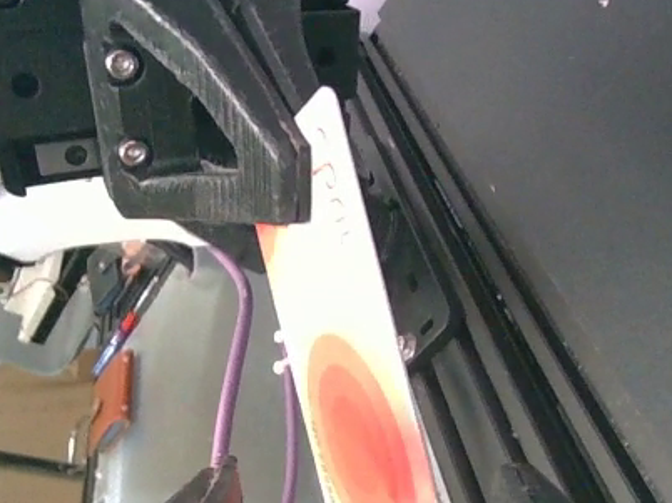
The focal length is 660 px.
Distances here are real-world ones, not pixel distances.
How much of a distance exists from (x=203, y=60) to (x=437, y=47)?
1.269 feet

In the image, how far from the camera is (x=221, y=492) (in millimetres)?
86

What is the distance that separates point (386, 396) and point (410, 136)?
0.38 meters

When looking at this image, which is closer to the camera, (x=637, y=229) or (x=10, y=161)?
(x=10, y=161)

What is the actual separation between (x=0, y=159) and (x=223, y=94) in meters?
0.08

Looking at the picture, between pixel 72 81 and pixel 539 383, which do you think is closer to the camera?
pixel 72 81

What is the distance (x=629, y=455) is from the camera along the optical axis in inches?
9.63

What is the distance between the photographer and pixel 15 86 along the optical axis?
0.16 m

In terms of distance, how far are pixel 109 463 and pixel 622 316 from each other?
25.14 inches

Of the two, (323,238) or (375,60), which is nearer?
(323,238)

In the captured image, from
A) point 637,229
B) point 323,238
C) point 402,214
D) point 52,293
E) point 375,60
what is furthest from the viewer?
point 52,293

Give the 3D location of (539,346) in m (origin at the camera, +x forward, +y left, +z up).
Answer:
(0.301, -0.094, -0.044)

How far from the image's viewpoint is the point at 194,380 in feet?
2.05

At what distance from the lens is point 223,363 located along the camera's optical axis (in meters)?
0.58

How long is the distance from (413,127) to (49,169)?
0.32 metres

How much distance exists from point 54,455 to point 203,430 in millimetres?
2576

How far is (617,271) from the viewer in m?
0.28

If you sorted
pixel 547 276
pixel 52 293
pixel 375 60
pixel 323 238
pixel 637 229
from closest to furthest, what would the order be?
1. pixel 323 238
2. pixel 637 229
3. pixel 547 276
4. pixel 375 60
5. pixel 52 293

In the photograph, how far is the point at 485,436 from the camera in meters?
0.30

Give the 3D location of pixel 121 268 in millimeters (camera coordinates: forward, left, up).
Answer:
(915, 299, -24)

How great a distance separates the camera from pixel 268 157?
113 millimetres

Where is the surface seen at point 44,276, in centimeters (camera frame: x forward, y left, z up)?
(127.1, 56.4, -4.9)

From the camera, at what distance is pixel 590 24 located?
1.154 feet
